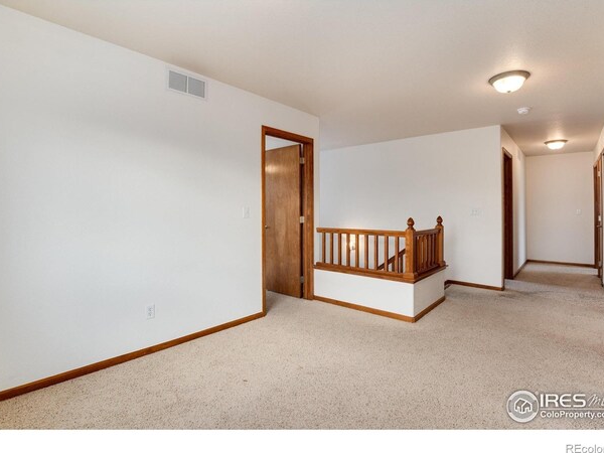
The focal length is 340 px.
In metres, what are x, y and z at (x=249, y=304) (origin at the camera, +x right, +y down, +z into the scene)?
(-0.54, 0.81, 3.55)

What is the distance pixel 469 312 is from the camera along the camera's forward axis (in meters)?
3.74

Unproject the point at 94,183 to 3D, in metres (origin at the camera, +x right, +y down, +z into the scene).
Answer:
(-1.47, -0.30, 2.45)

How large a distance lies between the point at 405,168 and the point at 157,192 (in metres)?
4.13

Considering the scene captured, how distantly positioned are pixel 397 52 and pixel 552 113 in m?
2.80

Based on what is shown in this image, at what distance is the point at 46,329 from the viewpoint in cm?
226

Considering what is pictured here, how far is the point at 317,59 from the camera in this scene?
9.02 feet

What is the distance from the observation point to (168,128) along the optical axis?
2853mm

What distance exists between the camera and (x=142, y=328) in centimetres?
273

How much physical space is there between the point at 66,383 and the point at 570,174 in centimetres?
876

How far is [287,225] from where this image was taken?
448 cm

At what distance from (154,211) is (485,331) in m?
3.11

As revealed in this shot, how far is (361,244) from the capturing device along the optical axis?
6.09m

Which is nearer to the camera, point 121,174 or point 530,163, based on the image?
point 121,174

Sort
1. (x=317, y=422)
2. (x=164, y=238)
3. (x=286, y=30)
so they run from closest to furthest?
(x=317, y=422)
(x=286, y=30)
(x=164, y=238)

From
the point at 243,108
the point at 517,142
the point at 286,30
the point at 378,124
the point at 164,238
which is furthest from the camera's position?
the point at 517,142

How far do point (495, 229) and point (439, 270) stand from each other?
4.36 feet

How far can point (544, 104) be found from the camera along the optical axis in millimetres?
3811

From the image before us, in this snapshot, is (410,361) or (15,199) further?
(410,361)

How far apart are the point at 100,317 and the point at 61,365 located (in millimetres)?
359

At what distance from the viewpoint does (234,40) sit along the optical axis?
2.46 m

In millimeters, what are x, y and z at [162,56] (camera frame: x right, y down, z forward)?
(-1101, -1341, 2733)

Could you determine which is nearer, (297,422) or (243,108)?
(297,422)
